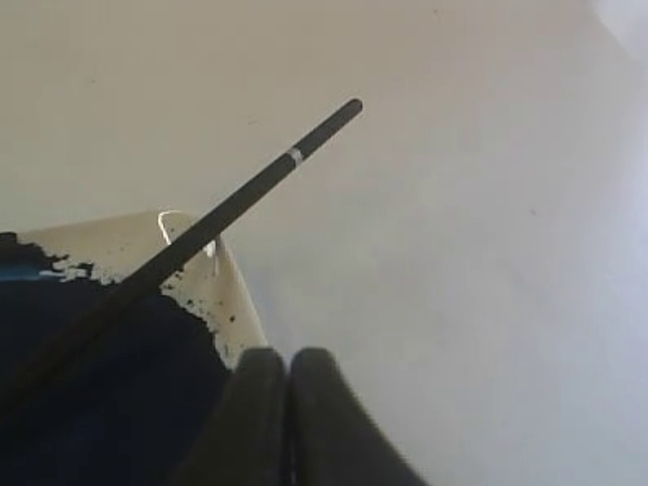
i need the depth for the spot at pixel (539,265)
Roughly is fine. Spell it out.
=> Forty-one centimetres.
i need the depth for the spot at pixel (12,366)
Roughly is fine. Spell it out.
=> Thirty-three centimetres.
i need the depth for the spot at pixel (74,353)
Roughly is fine. Spell it out.
=> Thirty-two centimetres.
i need the depth for the spot at pixel (46,144)
Roughly is fine. Spell it out.
=> Forty-seven centimetres.
i need the depth for the spot at pixel (341,323)
Roughly is fine. Spell it out.
=> Thirty-six centimetres.
